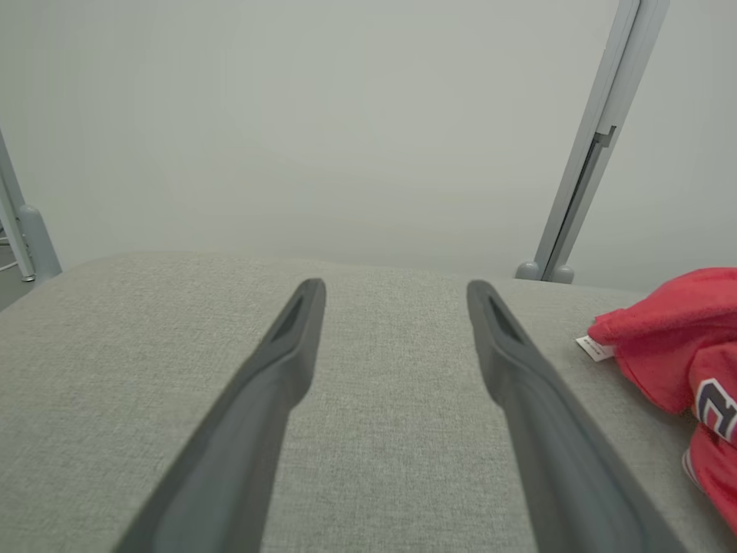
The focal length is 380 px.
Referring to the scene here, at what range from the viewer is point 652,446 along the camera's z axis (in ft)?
0.722

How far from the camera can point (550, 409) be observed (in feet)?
0.213

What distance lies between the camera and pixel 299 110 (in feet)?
2.031

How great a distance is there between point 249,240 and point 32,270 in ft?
1.793

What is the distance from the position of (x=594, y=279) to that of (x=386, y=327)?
59.7cm

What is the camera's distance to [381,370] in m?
0.273

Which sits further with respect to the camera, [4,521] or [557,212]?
[557,212]

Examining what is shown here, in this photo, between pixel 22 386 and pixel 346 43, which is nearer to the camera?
pixel 22 386

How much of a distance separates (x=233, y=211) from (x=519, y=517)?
2.243 ft

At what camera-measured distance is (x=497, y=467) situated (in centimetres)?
21.0

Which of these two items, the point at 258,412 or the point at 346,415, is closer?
the point at 258,412

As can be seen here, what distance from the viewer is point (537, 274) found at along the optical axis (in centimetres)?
73.2

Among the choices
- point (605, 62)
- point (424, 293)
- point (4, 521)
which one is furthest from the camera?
point (605, 62)

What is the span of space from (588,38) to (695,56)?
17.1 cm

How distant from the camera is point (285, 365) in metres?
0.078

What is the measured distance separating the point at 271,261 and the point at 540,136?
0.474 metres

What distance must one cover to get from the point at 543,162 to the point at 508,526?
580 millimetres

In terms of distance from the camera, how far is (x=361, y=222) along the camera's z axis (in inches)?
27.99

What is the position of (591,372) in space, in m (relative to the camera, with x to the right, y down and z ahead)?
(0.172, 0.074, 0.275)

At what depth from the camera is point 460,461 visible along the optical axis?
21.3cm

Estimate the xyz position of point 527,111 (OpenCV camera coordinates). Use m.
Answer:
(0.255, -0.265, 0.570)

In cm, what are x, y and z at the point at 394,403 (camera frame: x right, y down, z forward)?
(1.8, 8.3, 24.7)

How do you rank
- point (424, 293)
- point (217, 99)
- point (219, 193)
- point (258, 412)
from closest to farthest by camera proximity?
point (258, 412)
point (424, 293)
point (217, 99)
point (219, 193)
